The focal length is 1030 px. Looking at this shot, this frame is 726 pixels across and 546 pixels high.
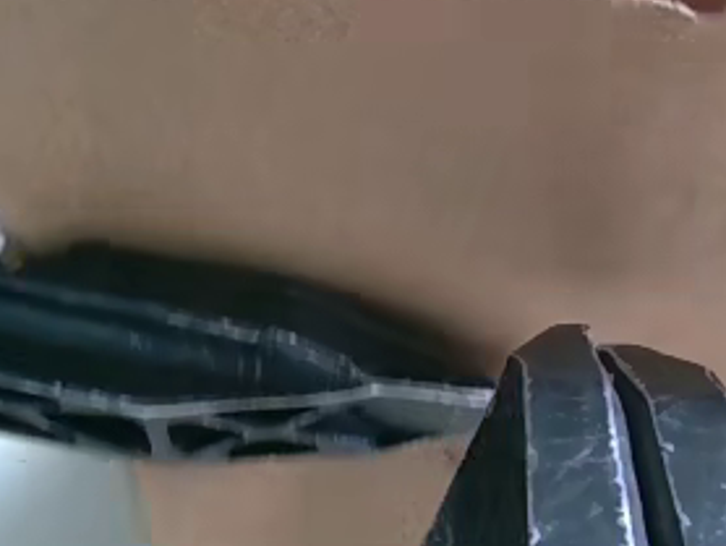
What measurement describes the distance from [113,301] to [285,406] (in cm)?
2.0

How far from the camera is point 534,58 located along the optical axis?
0.077m

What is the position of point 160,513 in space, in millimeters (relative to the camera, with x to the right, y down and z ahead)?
(-23, 28, 124)

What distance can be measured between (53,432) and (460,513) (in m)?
0.065

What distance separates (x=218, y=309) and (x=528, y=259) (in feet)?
0.103

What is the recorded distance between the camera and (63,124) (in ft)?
0.301

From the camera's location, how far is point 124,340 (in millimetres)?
107

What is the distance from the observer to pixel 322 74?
81 mm

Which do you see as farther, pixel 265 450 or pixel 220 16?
pixel 265 450

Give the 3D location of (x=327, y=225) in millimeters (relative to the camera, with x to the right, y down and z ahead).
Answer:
(-3, -4, 97)

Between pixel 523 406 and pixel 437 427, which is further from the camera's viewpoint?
pixel 437 427

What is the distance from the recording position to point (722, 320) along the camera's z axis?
3.79 inches

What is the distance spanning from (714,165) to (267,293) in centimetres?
4.6

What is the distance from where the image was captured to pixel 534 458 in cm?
6.7

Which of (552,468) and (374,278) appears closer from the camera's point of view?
(552,468)

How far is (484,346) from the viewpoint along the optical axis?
107mm

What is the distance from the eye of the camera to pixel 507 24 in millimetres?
75

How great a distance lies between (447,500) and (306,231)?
0.111 feet

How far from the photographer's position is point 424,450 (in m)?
0.116

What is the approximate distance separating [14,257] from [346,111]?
4.7 cm

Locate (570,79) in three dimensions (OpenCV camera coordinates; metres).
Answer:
(0.016, -0.015, 0.078)
